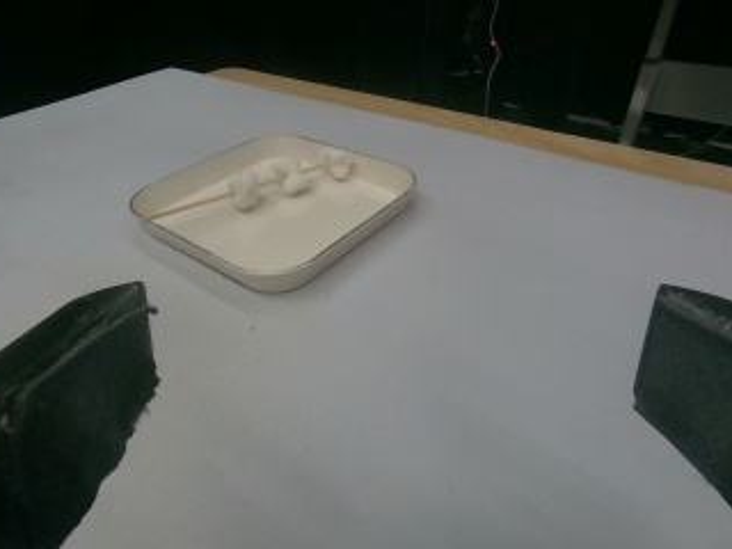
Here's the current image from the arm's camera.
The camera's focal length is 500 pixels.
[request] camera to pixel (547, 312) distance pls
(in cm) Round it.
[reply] Around 25cm.
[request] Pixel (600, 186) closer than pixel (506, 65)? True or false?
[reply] True.
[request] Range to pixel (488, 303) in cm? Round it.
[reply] Around 26cm.
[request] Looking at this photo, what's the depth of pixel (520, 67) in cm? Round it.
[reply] Around 178cm.
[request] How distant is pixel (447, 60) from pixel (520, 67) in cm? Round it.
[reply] Around 27cm.
